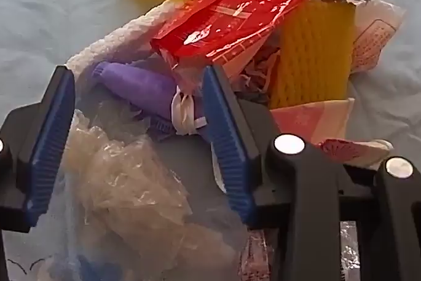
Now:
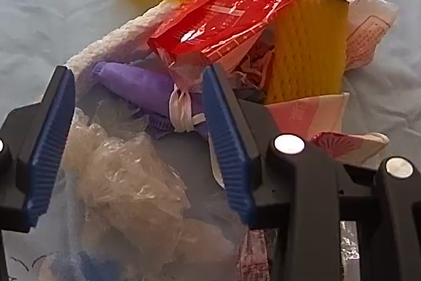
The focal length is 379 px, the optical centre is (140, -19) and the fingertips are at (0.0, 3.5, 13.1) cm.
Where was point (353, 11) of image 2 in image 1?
[359, 14]
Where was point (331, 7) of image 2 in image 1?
[338, 10]
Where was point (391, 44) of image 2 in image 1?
[396, 48]
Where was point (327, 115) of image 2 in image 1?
[332, 121]
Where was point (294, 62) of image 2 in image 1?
[299, 66]
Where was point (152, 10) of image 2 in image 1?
[155, 9]
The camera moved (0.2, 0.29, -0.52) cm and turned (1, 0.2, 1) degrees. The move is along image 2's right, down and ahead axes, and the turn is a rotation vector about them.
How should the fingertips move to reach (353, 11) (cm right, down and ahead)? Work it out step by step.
Match in image 1: (359, 14)
Lens distortion: too large to triangulate
Depth ≈ 23.2 cm
Right of the camera ≈ 14.7 cm
Down from the camera ≈ 2.1 cm
Offset = (right, down, depth) − fingertips = (14.7, 2.1, 23.2) − (0.0, 3.5, 13.1) = (14.7, -1.4, 10.1) cm
Between the fingers? no
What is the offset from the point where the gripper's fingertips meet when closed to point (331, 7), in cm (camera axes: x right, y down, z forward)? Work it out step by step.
Match in image 1: (338, 10)
Lens distortion: too large to triangulate
Depth ≈ 20.2 cm
Right of the camera ≈ 11.2 cm
Down from the camera ≈ 1.5 cm
Offset = (right, down, depth) − fingertips = (11.2, 1.5, 20.2) − (0.0, 3.5, 13.1) = (11.2, -2.0, 7.1) cm
Between the fingers? no
